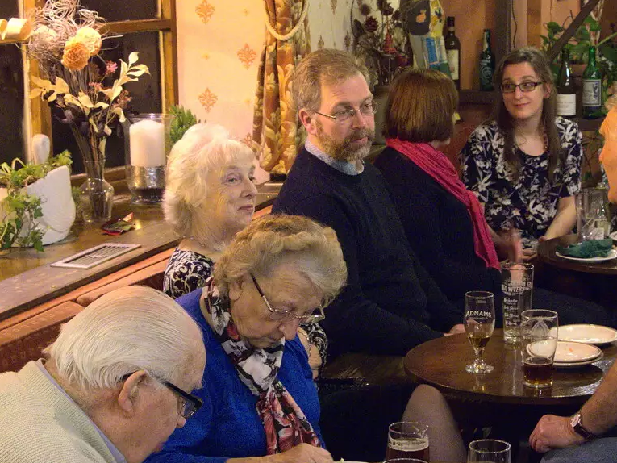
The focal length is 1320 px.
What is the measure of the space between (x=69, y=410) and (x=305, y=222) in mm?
1027

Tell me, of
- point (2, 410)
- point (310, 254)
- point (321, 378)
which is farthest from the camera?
point (321, 378)

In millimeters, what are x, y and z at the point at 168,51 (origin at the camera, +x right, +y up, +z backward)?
(-577, 743, -5452)

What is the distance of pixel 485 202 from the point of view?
5.46 metres

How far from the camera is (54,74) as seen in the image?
455 cm

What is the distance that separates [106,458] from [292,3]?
3482 millimetres

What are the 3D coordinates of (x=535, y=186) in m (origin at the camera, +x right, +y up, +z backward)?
(0.94, 0.19, -5.43)

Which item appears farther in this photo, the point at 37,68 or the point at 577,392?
the point at 37,68

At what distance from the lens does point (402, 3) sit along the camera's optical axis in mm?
6819

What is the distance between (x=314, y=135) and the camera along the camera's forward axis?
4118 mm

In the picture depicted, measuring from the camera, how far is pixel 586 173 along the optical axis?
6845 millimetres

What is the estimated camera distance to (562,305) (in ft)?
16.0

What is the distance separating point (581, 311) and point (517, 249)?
52 cm

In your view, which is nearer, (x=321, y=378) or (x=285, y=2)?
(x=321, y=378)

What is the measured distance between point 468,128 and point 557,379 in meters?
3.89

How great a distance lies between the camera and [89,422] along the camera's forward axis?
2.03 metres

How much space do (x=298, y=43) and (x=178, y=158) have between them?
1649mm

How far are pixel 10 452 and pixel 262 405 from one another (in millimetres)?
1036

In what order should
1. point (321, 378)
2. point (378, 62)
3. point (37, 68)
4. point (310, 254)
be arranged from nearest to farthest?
point (310, 254) → point (321, 378) → point (37, 68) → point (378, 62)

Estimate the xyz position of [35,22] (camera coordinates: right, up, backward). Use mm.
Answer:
(-915, 699, -4452)

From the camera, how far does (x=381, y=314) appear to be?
400 centimetres

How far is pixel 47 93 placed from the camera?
4502 millimetres

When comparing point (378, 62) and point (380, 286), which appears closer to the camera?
point (380, 286)
